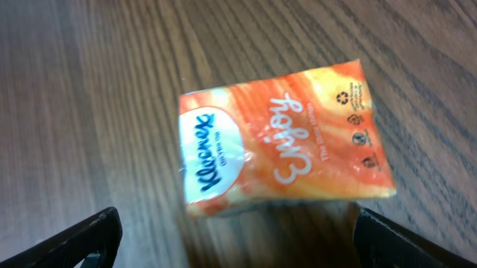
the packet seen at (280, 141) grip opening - 5 cm.
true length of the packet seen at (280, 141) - 7 cm.
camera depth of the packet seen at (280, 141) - 9 cm.
